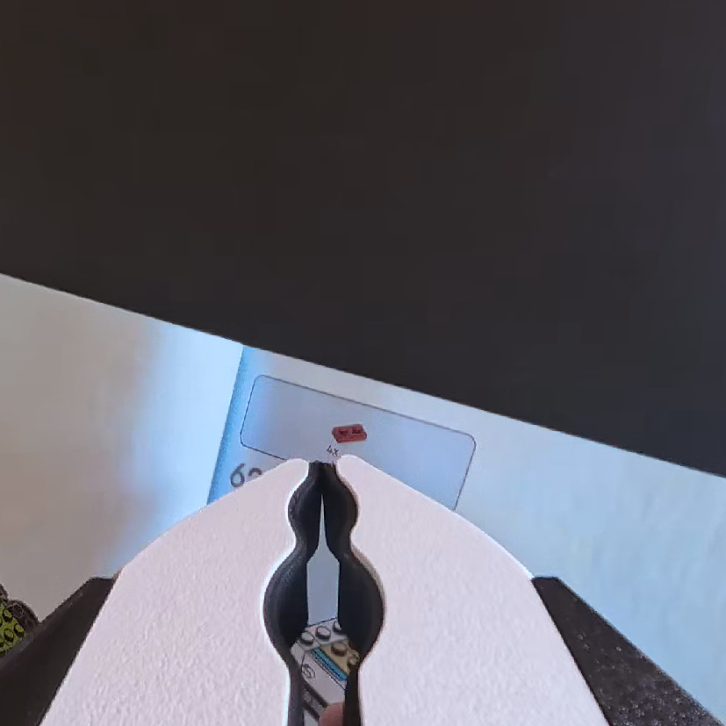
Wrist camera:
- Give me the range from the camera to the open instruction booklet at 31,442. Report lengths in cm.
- I'd estimate 16.7 cm.
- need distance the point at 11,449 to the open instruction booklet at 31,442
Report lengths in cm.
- approx 0.7 cm
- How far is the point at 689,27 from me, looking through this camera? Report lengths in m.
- 0.147 m, roughly.
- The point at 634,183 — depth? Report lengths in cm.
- Close to 14.7 cm.
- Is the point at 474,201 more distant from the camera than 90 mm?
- Yes
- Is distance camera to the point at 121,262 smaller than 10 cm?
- No
